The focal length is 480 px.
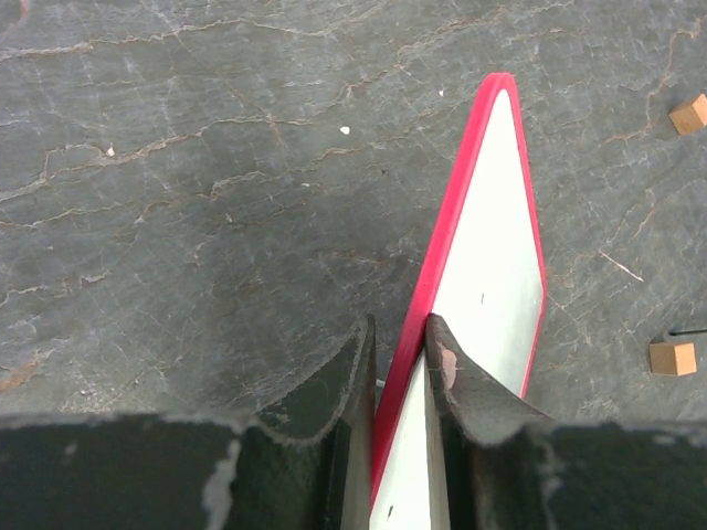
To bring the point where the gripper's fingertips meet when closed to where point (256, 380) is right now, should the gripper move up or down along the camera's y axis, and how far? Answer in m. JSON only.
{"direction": "down", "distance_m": 0.058}

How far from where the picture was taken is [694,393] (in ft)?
1.559

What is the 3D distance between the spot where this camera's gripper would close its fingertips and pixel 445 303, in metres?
0.017

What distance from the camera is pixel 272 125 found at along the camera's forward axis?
349 mm

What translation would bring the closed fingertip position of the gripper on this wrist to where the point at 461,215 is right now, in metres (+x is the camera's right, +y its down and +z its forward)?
(0.020, -0.035, 0.002)

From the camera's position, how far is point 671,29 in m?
0.527

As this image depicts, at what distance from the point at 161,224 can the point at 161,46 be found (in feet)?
0.391

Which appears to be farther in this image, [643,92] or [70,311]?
[643,92]

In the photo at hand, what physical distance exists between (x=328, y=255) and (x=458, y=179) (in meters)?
0.206

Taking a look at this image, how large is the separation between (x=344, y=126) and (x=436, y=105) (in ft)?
0.290

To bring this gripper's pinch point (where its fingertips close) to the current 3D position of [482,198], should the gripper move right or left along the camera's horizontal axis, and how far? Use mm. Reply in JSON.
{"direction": "right", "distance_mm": 32}

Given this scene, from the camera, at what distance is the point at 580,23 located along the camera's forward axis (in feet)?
1.547

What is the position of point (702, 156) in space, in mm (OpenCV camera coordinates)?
(414, -130, 523)

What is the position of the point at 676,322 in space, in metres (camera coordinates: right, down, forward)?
(0.347, 0.062, 0.476)

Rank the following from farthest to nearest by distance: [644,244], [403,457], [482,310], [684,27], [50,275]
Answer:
[684,27], [644,244], [50,275], [482,310], [403,457]

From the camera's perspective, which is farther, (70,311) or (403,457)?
(70,311)

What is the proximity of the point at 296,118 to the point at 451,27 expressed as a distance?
17.3cm

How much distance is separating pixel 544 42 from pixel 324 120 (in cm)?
25.1

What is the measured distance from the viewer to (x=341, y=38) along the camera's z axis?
0.375 meters

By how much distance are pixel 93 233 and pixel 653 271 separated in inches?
19.72

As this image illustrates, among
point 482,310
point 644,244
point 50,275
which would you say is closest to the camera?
point 482,310

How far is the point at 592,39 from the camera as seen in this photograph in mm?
476

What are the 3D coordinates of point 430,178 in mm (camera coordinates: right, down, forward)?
(64, -71, 389)

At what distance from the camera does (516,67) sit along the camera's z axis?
17.09 inches

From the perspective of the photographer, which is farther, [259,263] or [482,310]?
[259,263]

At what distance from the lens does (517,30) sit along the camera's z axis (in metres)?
0.440

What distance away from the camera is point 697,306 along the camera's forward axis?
19.36 inches
